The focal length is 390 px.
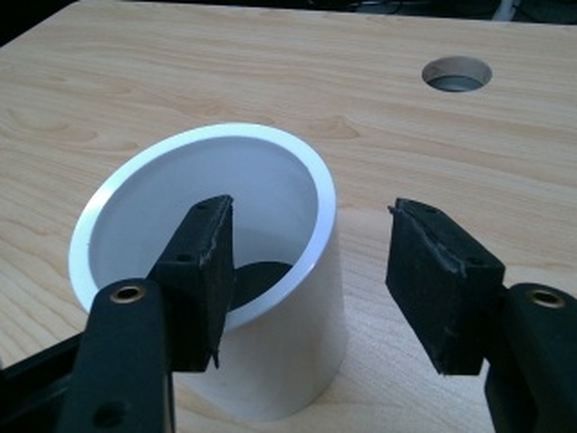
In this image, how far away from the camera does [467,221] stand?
0.22 meters

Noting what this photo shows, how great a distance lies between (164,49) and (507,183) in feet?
1.15

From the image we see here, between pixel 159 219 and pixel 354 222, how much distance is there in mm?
116

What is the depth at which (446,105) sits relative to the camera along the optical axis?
28.0 centimetres

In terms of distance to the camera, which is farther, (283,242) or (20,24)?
(20,24)

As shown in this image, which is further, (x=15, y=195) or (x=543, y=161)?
(x=15, y=195)

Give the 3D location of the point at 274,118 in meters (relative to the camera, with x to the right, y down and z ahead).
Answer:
(-0.011, -0.076, 0.304)

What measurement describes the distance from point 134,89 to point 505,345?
377 millimetres

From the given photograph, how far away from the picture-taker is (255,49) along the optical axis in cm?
37.5

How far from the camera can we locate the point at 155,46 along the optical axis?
1.367 ft

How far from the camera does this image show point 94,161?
0.31m

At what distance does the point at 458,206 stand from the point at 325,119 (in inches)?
4.60

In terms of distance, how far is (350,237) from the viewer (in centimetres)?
22.4

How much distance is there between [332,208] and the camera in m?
0.10

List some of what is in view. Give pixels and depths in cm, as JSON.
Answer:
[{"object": "cup", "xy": [170, 157], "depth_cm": 14.9}]

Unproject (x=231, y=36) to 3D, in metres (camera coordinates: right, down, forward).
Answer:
(-0.058, -0.184, 0.399)

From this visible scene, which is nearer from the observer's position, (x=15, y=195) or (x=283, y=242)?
(x=283, y=242)

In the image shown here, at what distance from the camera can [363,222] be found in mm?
229
